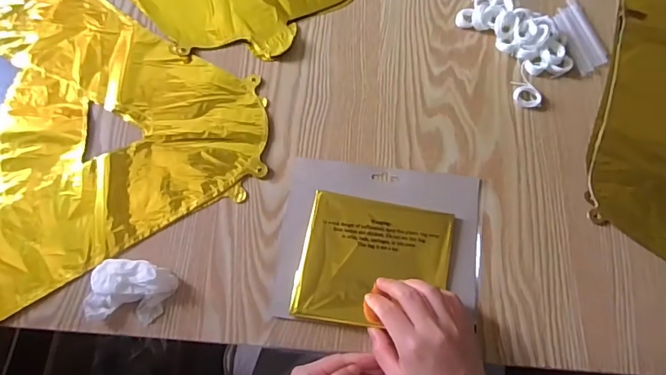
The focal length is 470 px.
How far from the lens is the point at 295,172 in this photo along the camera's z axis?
49.3 cm

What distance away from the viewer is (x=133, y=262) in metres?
0.447

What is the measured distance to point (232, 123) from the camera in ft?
1.678

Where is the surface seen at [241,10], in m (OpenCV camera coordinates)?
(-0.108, -0.210, 0.550)

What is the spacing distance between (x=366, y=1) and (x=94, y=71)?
0.326 m

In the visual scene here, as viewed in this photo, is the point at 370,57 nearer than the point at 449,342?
No

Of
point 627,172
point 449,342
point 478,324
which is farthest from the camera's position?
point 627,172

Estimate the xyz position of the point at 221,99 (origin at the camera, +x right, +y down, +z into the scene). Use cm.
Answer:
(-12.4, -9.9, 51.8)

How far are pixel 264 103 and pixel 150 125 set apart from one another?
127 mm

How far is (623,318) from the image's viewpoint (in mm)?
448

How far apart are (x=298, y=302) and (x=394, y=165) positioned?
0.173 meters

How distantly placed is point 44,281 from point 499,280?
0.453 m

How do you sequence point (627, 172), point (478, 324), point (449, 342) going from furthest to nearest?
point (627, 172)
point (478, 324)
point (449, 342)

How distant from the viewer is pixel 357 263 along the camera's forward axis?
457mm

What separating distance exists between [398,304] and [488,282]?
0.363 feet

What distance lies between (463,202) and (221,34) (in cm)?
33.5

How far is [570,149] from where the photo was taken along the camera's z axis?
500mm

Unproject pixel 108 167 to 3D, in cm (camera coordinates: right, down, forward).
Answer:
(-24.1, -2.1, 49.9)

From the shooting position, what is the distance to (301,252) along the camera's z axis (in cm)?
46.5

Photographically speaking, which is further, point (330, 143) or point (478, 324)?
point (330, 143)

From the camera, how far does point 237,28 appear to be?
1.783 feet

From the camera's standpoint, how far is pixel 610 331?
445 mm
